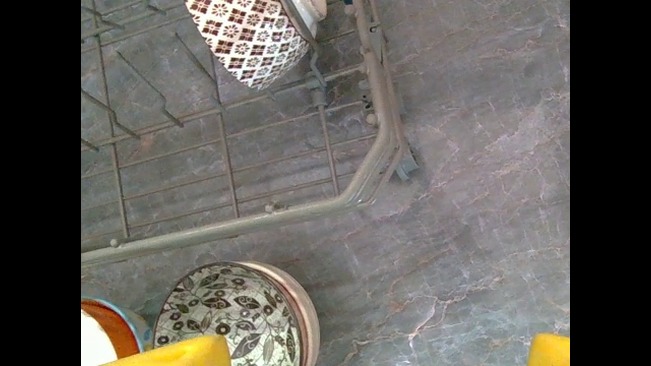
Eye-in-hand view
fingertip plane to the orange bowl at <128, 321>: 17.7 cm
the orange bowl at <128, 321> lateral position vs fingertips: Left: 20.2 cm
